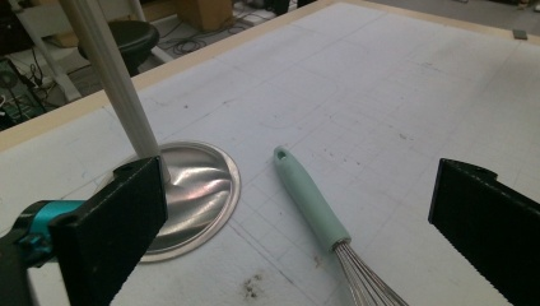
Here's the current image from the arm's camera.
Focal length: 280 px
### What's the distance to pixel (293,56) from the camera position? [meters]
0.492m.

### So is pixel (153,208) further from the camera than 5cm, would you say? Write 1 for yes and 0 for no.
1

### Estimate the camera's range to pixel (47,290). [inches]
8.0in.

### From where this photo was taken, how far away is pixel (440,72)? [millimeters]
432mm.

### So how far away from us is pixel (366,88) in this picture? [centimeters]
40.4cm.

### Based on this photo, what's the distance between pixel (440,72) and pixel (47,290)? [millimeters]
542mm.

